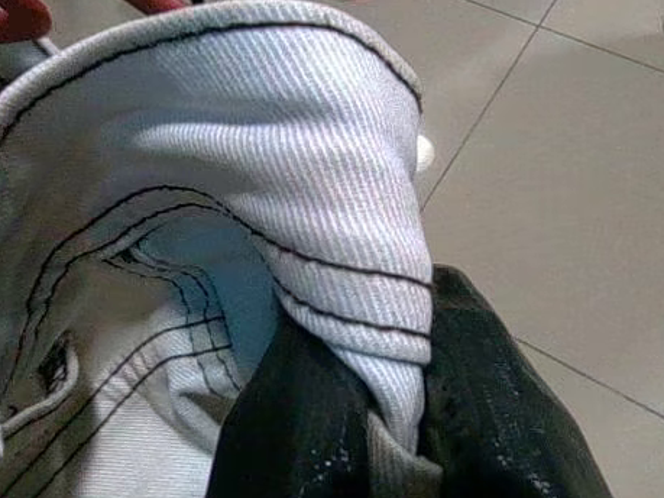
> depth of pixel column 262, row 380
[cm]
6.3
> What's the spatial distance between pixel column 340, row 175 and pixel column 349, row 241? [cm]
0.7
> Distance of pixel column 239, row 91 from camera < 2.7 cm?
Nope
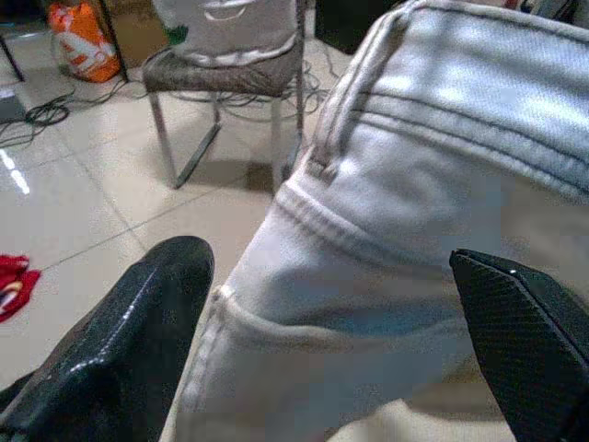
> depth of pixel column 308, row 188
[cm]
14.1
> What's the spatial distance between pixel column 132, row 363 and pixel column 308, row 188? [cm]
9.3
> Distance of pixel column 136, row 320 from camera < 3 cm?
Nope
